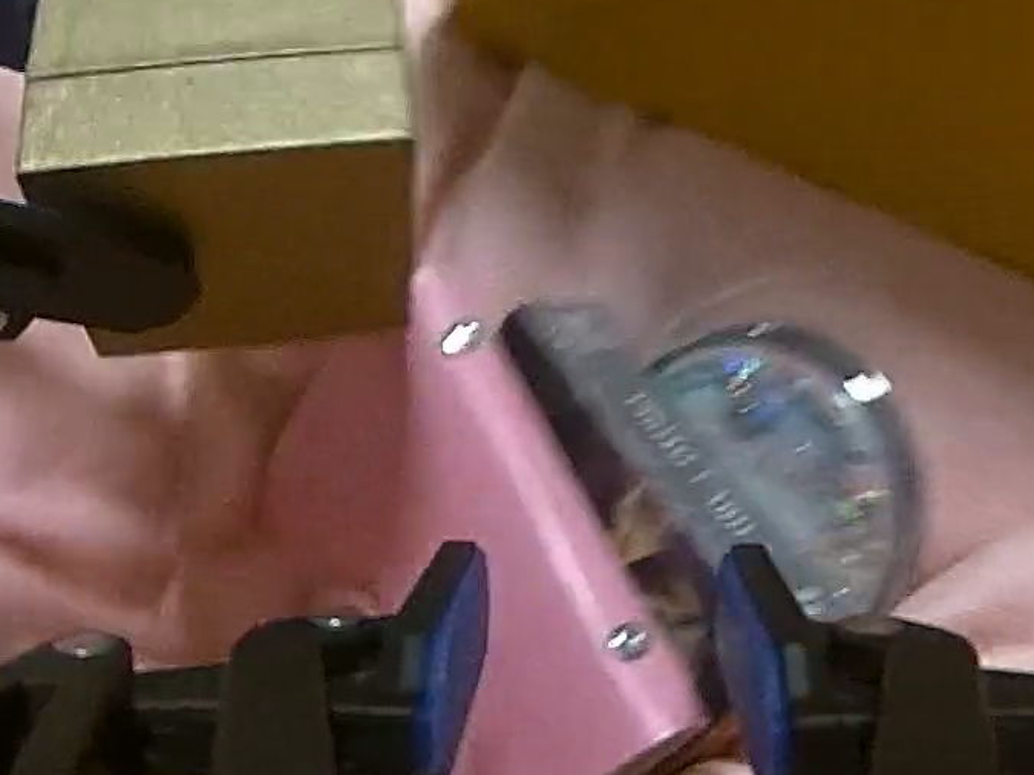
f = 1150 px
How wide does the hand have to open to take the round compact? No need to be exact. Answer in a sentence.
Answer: I'd say 3 centimetres.
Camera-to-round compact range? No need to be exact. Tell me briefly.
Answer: Somewhere near 21 centimetres.
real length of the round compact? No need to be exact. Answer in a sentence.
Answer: That's around 6 centimetres.
